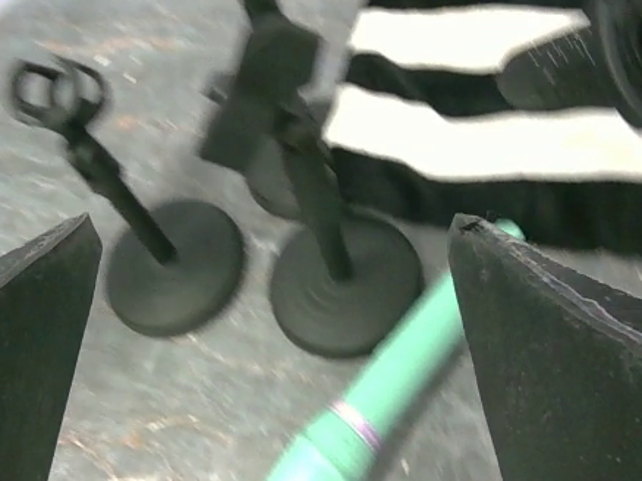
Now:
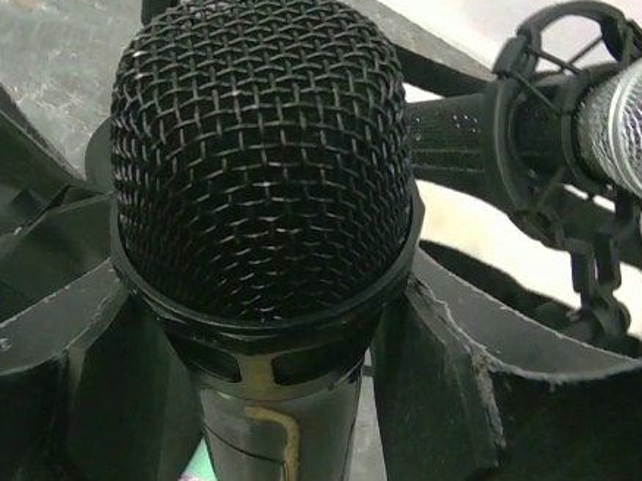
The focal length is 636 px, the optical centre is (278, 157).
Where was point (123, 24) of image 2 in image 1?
hidden
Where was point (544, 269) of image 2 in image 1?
out of view
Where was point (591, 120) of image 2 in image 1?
out of view
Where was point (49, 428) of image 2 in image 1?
on the gripper
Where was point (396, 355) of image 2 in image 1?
on the gripper
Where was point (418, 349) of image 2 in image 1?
on the gripper
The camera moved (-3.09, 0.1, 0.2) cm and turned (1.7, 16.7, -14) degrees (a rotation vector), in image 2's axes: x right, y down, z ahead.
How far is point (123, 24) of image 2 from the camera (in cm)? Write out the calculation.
Match in image 1: hidden, so can't triangulate
Depth ~ 59.8 cm
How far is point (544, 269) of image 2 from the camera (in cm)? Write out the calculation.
Match in image 1: out of view, so can't triangulate
Depth ~ 46.9 cm
